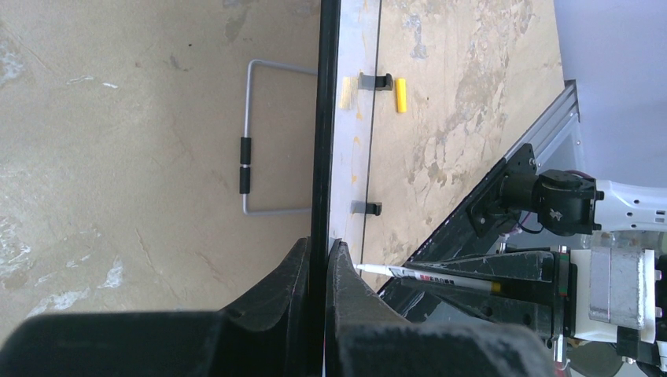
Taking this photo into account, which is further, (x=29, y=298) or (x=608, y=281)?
(x=29, y=298)

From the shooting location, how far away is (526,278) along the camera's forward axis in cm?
25.4

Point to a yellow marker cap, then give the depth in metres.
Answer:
(401, 95), 0.428 metres

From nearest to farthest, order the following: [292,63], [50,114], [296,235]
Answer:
1. [50,114]
2. [292,63]
3. [296,235]

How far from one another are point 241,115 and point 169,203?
0.10 meters

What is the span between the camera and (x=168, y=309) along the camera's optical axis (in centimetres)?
31.9

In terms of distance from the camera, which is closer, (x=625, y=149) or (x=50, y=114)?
(x=50, y=114)

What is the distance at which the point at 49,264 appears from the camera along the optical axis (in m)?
0.26

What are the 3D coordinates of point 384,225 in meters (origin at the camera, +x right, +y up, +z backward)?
(0.062, -0.047, -0.463)

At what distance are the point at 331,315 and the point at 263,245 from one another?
0.987ft

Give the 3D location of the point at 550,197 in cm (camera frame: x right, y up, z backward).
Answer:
(31.3, -0.9, -49.7)

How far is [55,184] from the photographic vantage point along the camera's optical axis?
25.6 centimetres

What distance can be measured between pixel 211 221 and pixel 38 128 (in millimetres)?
147

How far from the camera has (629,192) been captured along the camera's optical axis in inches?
17.59

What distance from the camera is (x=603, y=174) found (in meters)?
0.76

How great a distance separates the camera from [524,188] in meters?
0.55

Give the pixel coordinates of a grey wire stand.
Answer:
(245,151)

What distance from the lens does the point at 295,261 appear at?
113 mm

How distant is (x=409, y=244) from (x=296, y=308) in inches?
17.13
